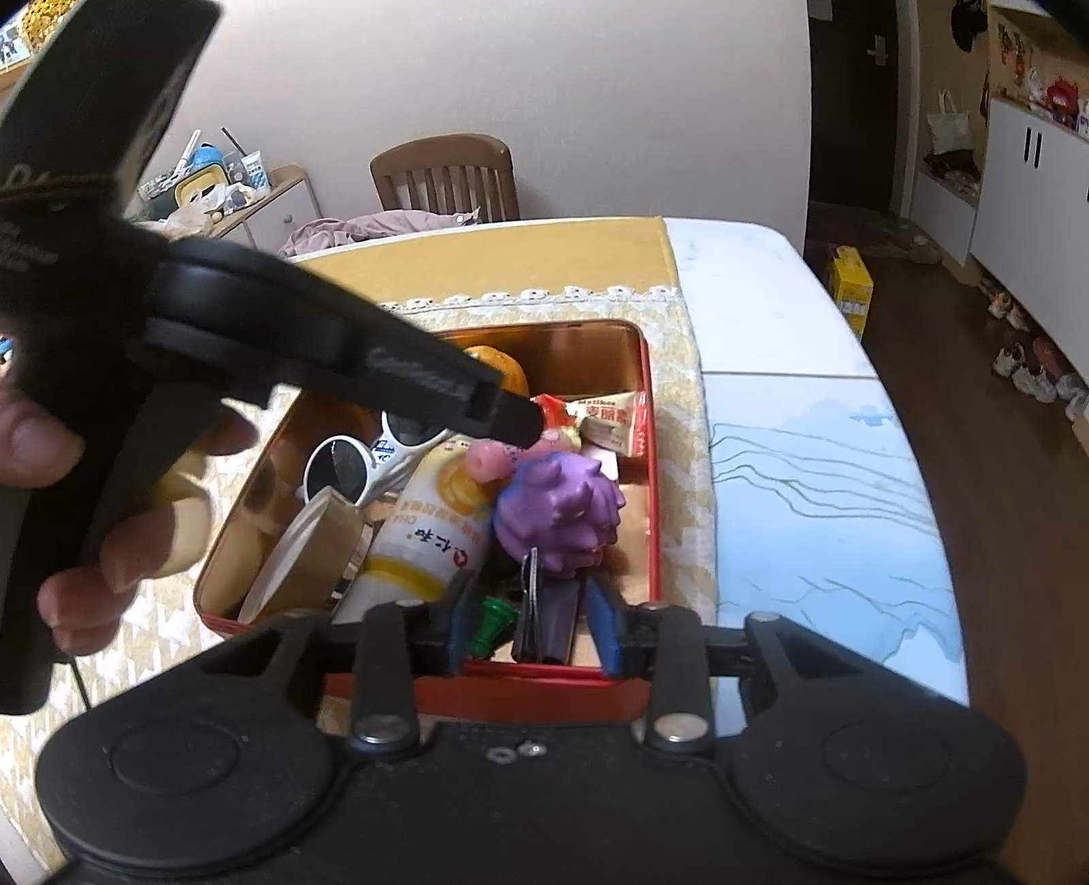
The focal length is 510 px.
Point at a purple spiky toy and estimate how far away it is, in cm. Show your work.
Location: (557, 505)
Edge pixels: (501, 491), (616, 531)
Size in pixels = sqrt((616 - 501)^2 + (531 - 491)^2) = 122 px
Physical size ≈ 4.8 cm
Distance = focal length * physical size / size in pixels = 510 * 4.8 / 122 = 20.1 cm
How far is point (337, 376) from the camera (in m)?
0.088
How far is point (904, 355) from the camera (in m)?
1.378
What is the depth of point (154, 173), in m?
0.888
